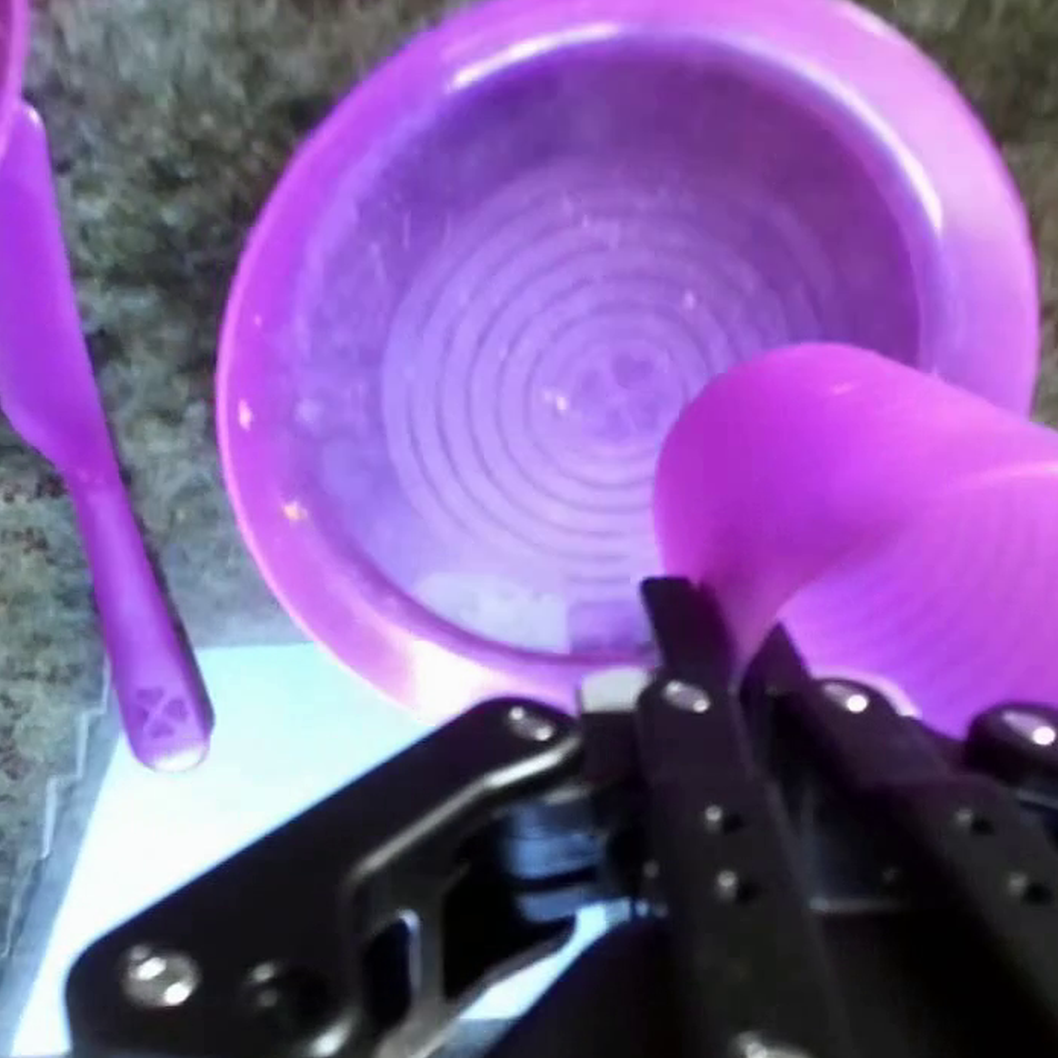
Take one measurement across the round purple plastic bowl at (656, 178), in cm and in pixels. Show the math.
Physical span: about 17.9 cm
Edges: (245, 537), (944, 77)
Span in pixels = sqrt((944 - 245)^2 + (537 - 77)^2) = 837 px
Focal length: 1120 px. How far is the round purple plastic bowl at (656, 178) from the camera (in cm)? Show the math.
Depth = focal length * physical span / span in pixels = 1120 * 17.9 / 837 = 24.0 cm
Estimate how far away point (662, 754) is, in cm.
11.1
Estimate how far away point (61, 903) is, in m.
0.339
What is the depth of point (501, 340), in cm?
26.1
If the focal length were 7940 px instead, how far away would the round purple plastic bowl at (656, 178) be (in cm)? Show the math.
Depth = focal length * physical span / span in pixels = 7940 * 17.9 / 837 = 169.8 cm
